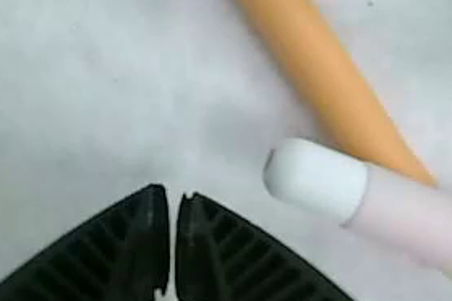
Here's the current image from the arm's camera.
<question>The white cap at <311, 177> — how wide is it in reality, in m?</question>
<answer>0.012 metres.</answer>
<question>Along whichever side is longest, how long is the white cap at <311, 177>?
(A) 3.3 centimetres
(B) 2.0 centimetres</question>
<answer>(B)</answer>
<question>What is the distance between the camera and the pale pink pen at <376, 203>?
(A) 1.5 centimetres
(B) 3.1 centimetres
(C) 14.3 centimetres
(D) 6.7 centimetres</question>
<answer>(C)</answer>
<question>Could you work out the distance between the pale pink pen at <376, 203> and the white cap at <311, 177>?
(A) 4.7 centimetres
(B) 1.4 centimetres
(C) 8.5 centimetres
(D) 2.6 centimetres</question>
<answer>(B)</answer>
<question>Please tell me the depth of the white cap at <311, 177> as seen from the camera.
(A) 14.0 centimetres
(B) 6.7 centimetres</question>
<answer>(A)</answer>
